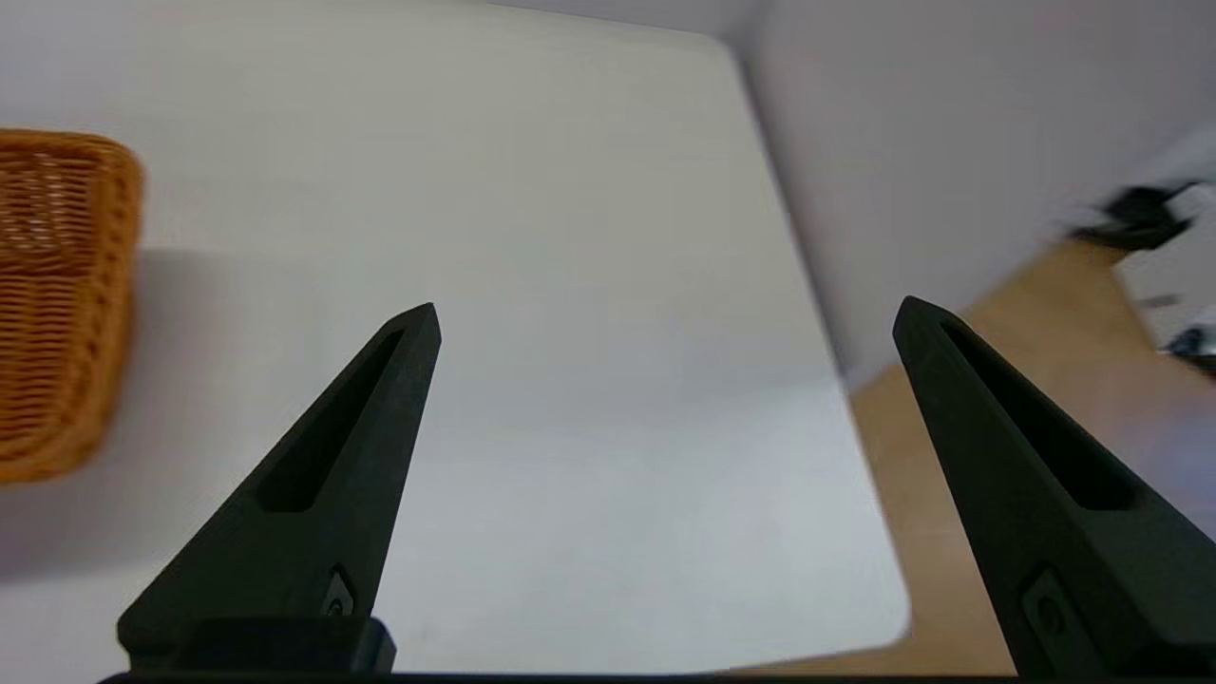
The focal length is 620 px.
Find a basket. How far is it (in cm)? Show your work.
Position in the image: (69, 172)
Endpoints: (70, 133), (70, 468)
Size in pixels = 468 - 133 = 335 px
Real size ≈ 17.2 cm
Depth = focal length × real size / size in pixels = 620 × 17.2 / 335 = 31.8 cm
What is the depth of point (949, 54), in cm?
37.8
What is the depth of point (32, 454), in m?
0.239
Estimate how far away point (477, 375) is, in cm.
39.5
